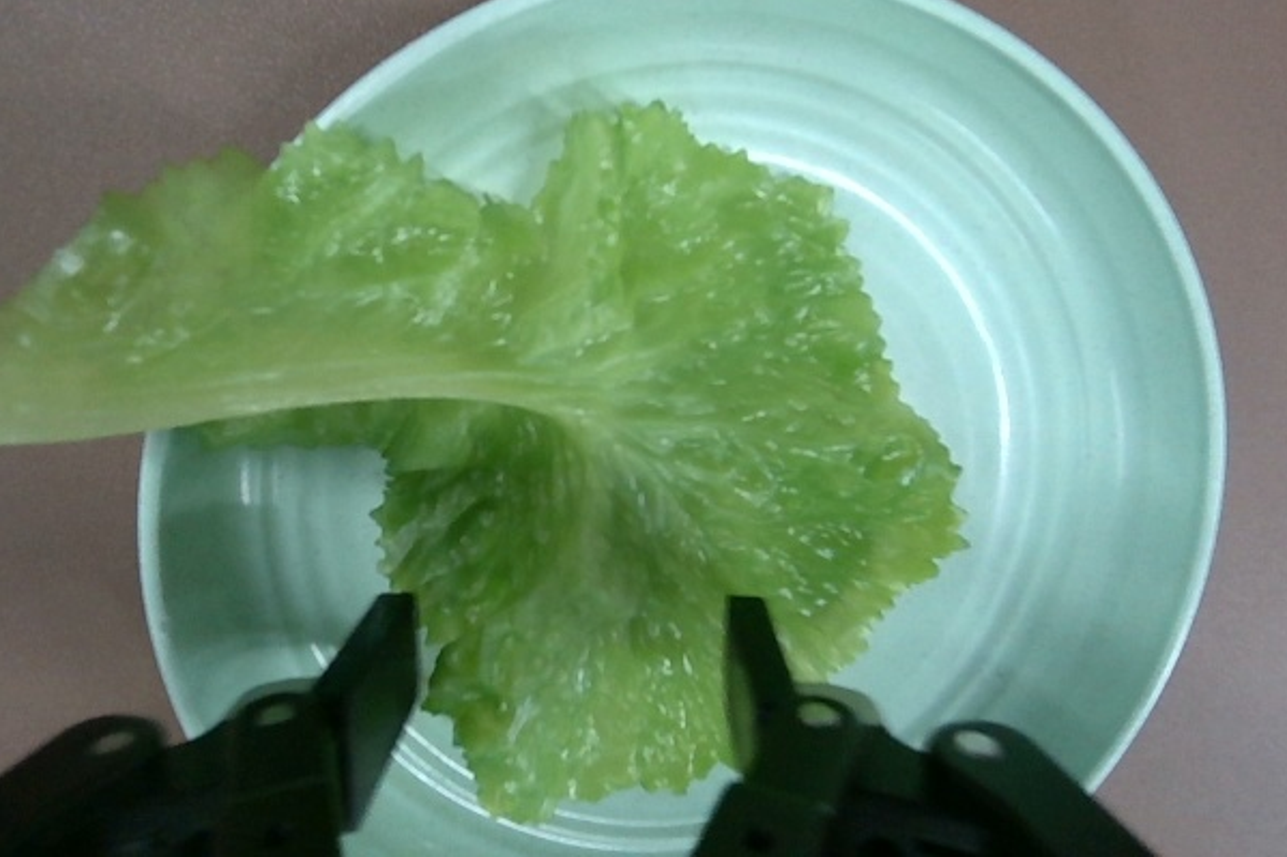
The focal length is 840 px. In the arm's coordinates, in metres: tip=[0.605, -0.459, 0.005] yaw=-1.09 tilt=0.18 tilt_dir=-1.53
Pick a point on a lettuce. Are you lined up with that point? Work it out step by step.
Lettuce: at (622, 385)
Going straight down, the gripper lands at: (569, 665)
Error right in the image ≈ 0.010 m
Error up in the image ≈ 0.058 m
Image right, in the arm's axes = (cos(yaw), sin(yaw)) = (cos(-1.09), sin(-1.09)) = (0.462, -0.887)
Image up, in the arm's axes = (-sin(yaw), cos(yaw)) = (0.887, 0.462)
Move = error right · image right + error up · image up = 0.010 · (0.462, -0.887) + 0.058 · (0.887, 0.462) = (0.056, 0.018) m
New position = tip + move = (0.605, -0.459) + (0.056, 0.018) = (0.661, -0.441) m
Distance to move = √(0.056² + 0.018²) = 0.059 m
Lined up (within 0.02 m)? 0.059 ≥ 0.02, so no
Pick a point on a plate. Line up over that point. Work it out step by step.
Plate: at (1032, 278)
Going straight down, the gripper lands at: (569, 665)
Error right in the image ≈ 0.094 m
Error up in the image ≈ 0.074 m
Image right, in the arm's axes = (cos(yaw), sin(yaw)) = (cos(-1.09), sin(-1.09)) = (0.462, -0.887)
Image up, in the arm's axes = (-sin(yaw), cos(yaw)) = (0.887, 0.462)
Move = error right · image right + error up · image up = 0.094 · (0.462, -0.887) + 0.074 · (0.887, 0.462) = (0.109, -0.049) m
New position = tip + move = (0.605, -0.459) + (0.109, -0.049) = (0.714, -0.508) m
Distance to move = √(0.109² + (-0.049)²) = 0.120 m
Lined up before moving (within 0.02 m)? 0.120 ≥ 0.02, so no
